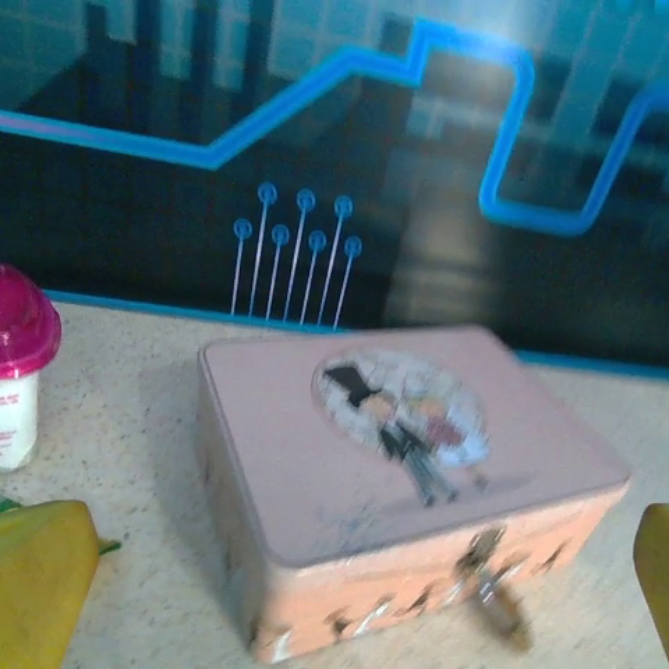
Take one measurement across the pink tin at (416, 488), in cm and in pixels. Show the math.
Physical size ~ 19.4 cm
Edge pixels: (392, 331), (436, 609)
Apparent size = sqrt((436 - 392)**2 + (609 - 331)**2) = 281 px
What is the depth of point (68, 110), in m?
0.456
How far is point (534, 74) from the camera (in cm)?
48.0
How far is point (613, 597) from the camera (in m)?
0.368
